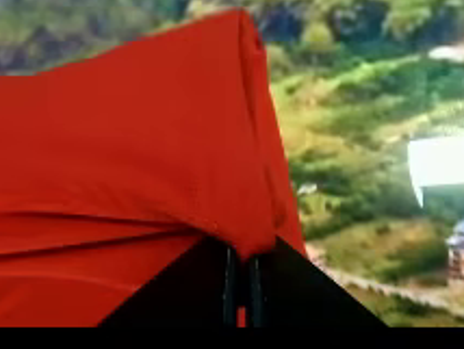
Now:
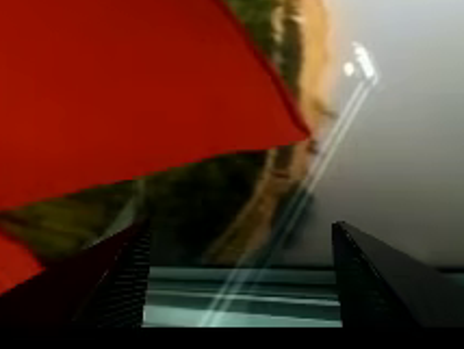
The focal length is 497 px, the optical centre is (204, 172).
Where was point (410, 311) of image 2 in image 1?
on the gripper
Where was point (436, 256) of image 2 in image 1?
out of view
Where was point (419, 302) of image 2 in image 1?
on the gripper
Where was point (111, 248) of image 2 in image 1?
on the gripper
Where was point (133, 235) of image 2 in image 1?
on the gripper
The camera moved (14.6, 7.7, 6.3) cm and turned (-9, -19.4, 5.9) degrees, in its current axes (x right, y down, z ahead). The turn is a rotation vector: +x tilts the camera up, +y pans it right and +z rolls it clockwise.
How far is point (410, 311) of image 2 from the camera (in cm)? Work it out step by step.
Same point in image 1: it moves with the camera, so can't triangulate
Estimated depth ≈ 12.8 cm
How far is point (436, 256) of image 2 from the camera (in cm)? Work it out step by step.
Same point in image 1: out of view, so can't triangulate
Estimated depth ≈ 28.0 cm
